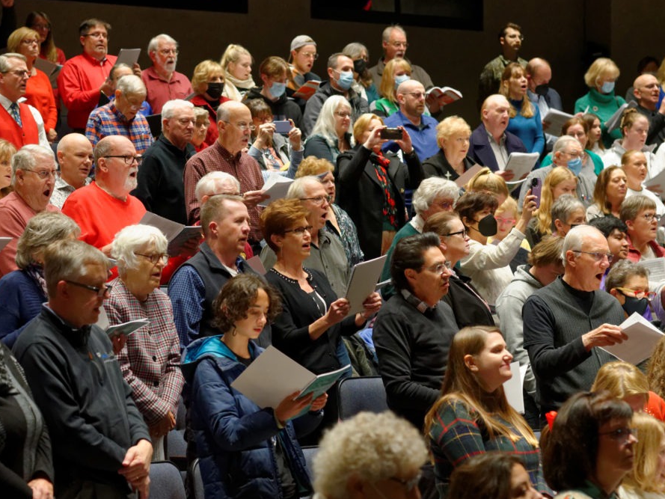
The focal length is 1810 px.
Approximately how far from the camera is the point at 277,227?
7351 mm

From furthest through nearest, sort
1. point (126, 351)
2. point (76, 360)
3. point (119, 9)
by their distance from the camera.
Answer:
point (119, 9)
point (126, 351)
point (76, 360)

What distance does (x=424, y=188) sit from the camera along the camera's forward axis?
8.78 m

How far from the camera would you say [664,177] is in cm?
1244

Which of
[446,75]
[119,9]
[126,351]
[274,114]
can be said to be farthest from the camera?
[446,75]

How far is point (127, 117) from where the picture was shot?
36.6 feet

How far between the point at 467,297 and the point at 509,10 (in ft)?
42.1

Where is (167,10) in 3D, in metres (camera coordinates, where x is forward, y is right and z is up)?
(16.40, -1.50, 2.16)

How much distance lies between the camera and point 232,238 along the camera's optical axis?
23.4ft

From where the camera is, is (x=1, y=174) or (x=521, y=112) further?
(x=521, y=112)

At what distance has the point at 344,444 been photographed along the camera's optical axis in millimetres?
3748

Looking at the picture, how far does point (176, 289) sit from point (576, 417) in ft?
7.04

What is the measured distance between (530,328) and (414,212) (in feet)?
13.3

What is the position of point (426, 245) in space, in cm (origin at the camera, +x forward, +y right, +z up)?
(668, 35, 1)

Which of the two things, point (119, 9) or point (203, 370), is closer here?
point (203, 370)

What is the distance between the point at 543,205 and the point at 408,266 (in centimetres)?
426

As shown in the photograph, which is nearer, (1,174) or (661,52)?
(1,174)

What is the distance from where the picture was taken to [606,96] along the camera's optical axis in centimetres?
1645

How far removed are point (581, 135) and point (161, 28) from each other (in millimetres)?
4625

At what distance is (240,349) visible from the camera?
19.5ft

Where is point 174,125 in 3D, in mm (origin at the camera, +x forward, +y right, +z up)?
(9800, -853, 671)

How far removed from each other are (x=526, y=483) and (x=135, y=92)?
23.6ft

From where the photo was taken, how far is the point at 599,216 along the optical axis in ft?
34.7
